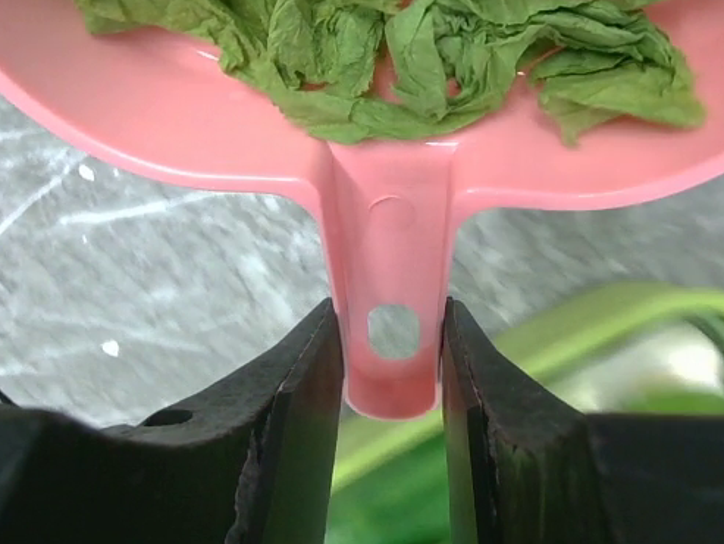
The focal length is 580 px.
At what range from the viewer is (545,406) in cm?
8.0

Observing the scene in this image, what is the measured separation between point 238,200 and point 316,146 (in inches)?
8.74

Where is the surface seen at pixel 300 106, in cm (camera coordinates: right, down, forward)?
(-1.2, -3.2, 11.1)

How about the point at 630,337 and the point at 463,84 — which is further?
the point at 630,337

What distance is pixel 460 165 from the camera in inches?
4.23

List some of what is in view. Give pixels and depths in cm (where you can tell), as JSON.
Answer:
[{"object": "shallow pink plastic dustpan", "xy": [198, 113], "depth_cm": 11.4}, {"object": "paper scraps", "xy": [432, 33]}]

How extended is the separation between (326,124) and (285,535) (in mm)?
71

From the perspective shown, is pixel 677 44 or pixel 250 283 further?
pixel 250 283

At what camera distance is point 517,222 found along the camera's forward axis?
329 mm

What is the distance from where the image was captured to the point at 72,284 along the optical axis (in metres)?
0.344

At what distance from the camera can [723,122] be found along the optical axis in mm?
88

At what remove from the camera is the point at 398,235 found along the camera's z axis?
0.124 metres

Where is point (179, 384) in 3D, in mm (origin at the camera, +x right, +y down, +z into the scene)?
(-111, 69, 370)

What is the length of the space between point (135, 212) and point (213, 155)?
24.0 centimetres

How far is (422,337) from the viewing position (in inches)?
5.40

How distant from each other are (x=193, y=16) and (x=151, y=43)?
0.40 inches

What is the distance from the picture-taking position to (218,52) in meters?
0.122

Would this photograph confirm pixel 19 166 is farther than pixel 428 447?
Yes
